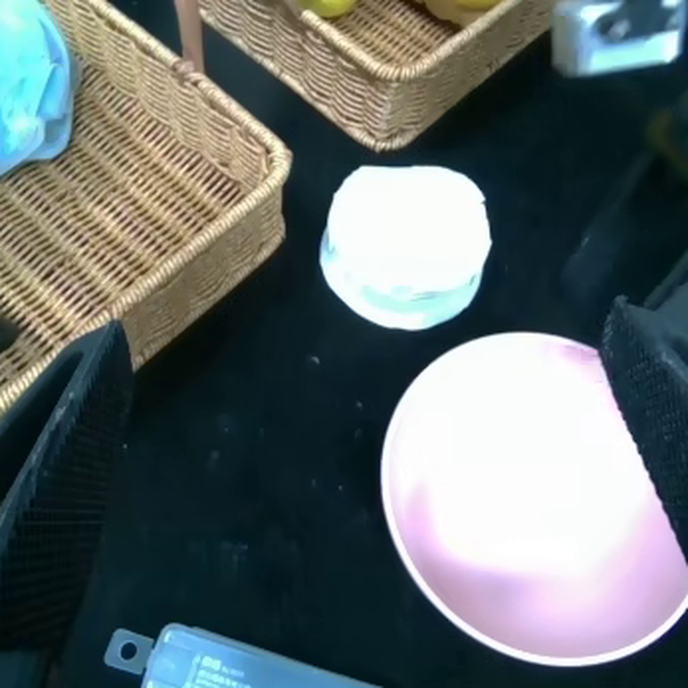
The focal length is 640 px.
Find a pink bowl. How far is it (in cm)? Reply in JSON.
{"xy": [540, 554], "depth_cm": 33.0}
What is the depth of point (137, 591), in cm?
31.6
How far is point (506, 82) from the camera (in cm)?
47.6
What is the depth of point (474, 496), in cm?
34.1
